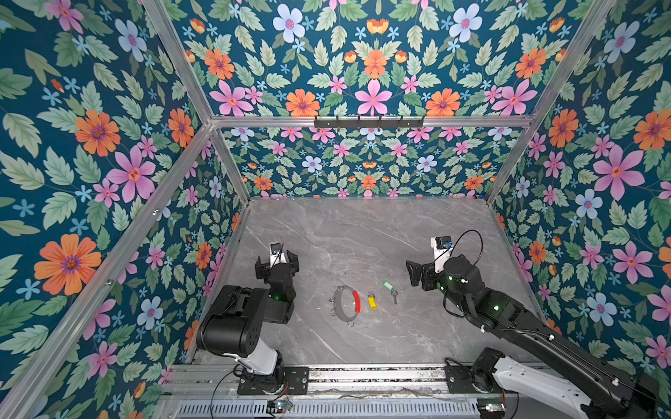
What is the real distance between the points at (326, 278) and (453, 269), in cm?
54.9
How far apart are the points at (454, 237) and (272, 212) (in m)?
0.818
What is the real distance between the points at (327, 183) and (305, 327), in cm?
63.7
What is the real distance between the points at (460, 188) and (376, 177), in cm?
41.1
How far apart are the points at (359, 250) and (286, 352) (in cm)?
44.8
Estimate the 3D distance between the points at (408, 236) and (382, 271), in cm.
20.5
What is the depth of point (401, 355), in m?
0.808
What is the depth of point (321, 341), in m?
0.833
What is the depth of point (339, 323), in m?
0.869
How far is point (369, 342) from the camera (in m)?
0.830
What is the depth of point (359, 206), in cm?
120.7
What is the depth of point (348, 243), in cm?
107.3
